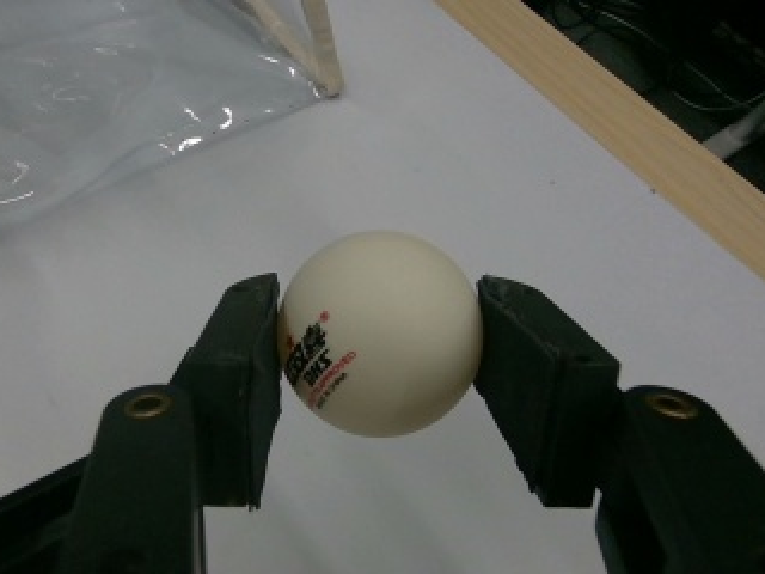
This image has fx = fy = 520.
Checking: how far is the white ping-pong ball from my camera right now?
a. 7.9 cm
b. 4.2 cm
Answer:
a
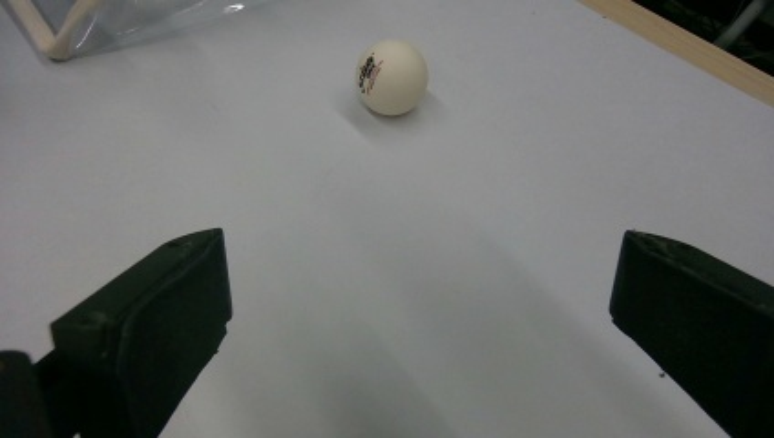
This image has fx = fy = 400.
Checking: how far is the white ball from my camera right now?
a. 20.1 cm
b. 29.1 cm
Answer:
a
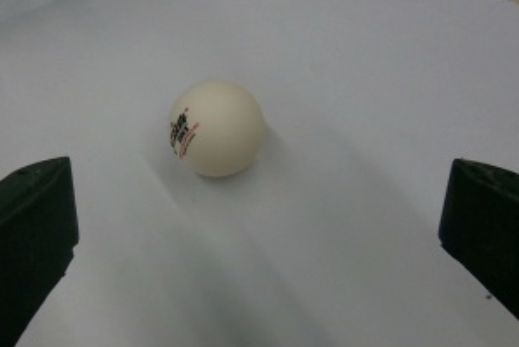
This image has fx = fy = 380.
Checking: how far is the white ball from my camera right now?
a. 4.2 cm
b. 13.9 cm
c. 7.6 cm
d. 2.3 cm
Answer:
b
